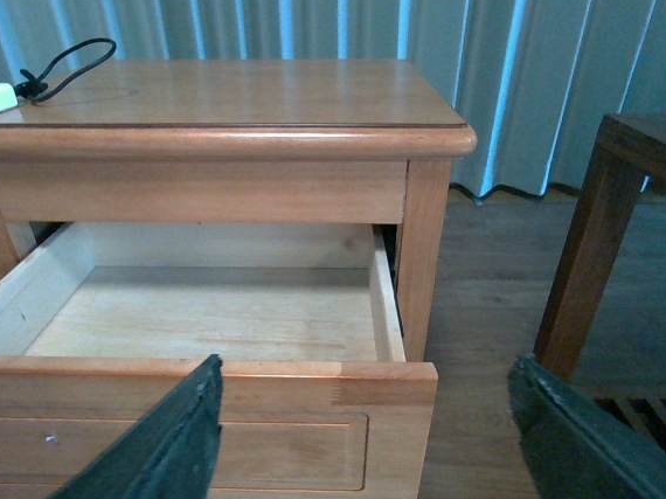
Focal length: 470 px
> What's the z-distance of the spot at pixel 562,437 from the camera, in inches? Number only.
3.2
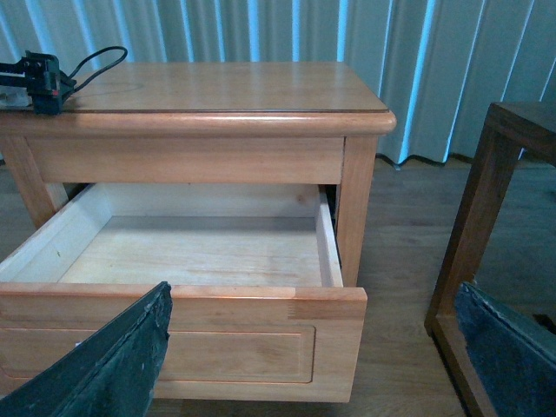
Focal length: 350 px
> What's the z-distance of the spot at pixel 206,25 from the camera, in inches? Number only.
44.3
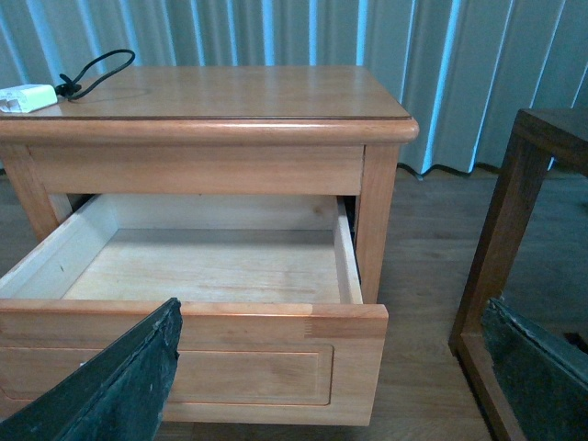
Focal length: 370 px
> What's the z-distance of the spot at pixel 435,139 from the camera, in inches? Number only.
52.6
